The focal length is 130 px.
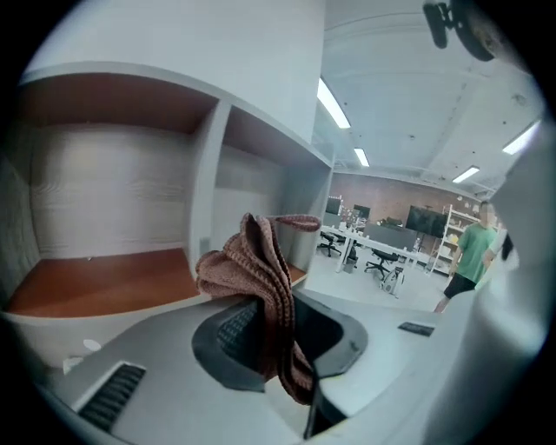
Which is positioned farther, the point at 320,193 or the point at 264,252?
the point at 320,193

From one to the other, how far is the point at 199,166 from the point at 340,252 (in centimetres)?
345.7

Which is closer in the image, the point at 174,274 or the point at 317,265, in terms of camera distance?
the point at 174,274

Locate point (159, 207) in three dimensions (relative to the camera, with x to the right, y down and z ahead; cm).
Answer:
(-19.8, -2.5, 17.5)

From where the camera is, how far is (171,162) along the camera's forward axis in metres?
0.17

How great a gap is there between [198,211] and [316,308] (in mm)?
124

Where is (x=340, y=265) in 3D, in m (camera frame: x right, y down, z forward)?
(1.152, 0.805, 2.226)

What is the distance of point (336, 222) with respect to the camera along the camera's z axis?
7.442ft

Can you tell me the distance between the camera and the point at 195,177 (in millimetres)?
114

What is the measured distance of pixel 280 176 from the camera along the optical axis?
35.1cm

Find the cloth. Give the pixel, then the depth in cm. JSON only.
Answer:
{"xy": [260, 279], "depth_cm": 8.4}

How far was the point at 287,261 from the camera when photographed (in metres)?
0.37

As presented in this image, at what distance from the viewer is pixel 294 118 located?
324mm

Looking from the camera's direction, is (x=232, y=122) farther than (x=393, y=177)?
No

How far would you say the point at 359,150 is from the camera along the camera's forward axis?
2808 millimetres

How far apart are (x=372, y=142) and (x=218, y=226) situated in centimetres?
394.2

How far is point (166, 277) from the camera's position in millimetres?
136

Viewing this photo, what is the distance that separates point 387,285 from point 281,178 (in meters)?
2.58
